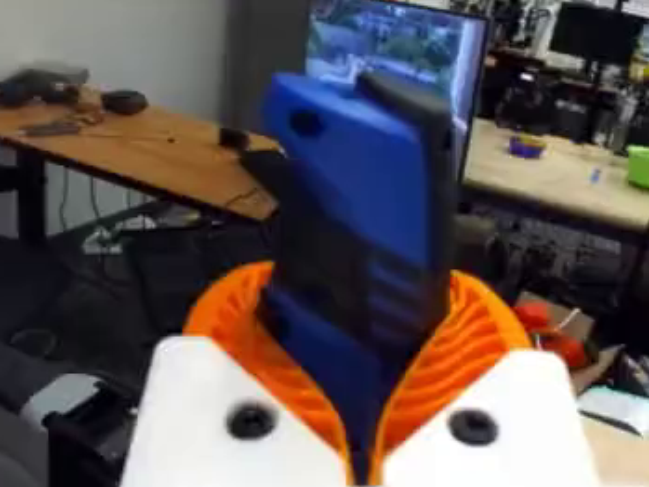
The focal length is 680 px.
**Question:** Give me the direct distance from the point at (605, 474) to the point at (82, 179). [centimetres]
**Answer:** 246.5

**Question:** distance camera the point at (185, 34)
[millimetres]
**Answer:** 2992

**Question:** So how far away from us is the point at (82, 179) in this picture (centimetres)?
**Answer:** 279.9

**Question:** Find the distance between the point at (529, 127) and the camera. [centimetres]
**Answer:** 278.2

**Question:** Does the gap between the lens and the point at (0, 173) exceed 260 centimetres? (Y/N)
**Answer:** N

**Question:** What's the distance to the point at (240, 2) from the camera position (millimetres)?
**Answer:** 3143

